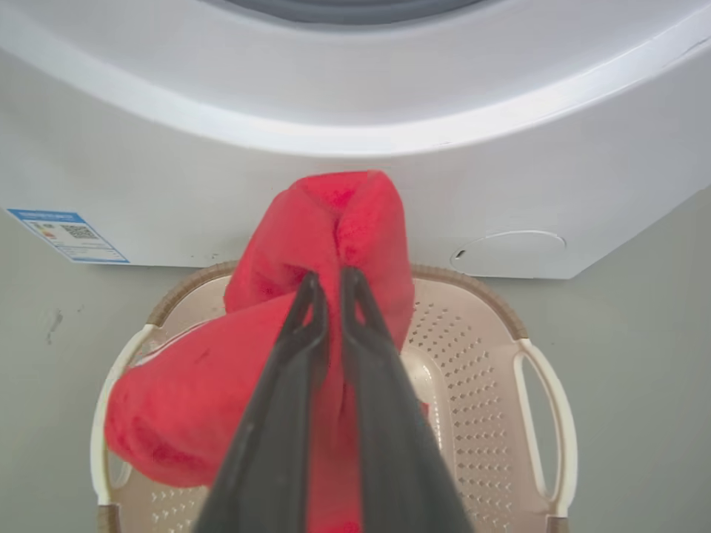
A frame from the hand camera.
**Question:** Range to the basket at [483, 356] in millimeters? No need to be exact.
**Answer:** Approximately 329 millimeters.

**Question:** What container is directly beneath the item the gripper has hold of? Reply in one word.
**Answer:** Basket

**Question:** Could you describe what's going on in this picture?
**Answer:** A dark gripper is pinching a bright red piece of fabric above a beige perforated basket with handles. Behind it is a large white appliance with a rounded front, which looks like a washing machine, and a blue and white sticker lies at its lower left. The floor around them is plain grey.

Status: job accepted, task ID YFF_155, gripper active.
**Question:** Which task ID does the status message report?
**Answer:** The reported task ID is YFF_155.

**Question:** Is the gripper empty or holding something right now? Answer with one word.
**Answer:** Holding

